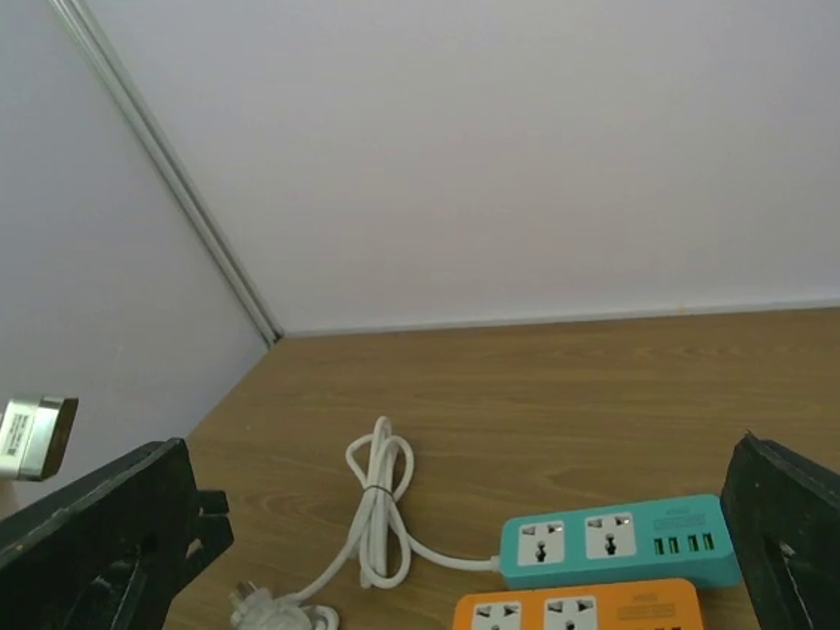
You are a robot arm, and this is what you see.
On which side of the orange power strip located at (645, 603) do the gripper's jaws appear in the photo, left or right? Left
In this gripper-camera shot, is the teal power strip located at (666, 537) positioned more than 750 millimetres from the fingertips, measured point to point? (Y/N) N
